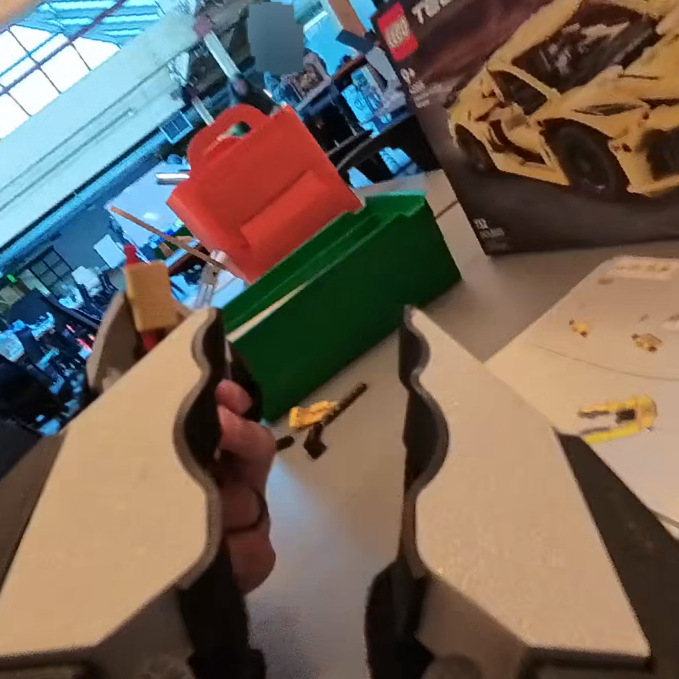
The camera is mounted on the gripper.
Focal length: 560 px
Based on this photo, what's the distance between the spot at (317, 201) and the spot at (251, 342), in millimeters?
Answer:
637 mm
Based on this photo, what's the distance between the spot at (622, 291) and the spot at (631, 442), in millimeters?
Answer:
165 mm
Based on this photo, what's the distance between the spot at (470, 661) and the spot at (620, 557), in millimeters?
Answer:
26 mm
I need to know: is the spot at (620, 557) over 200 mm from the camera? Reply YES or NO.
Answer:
NO
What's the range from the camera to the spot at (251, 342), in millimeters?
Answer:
567 mm
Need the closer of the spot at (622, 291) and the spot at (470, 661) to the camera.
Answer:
the spot at (470, 661)
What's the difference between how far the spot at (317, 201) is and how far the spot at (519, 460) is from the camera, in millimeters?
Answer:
1054 mm
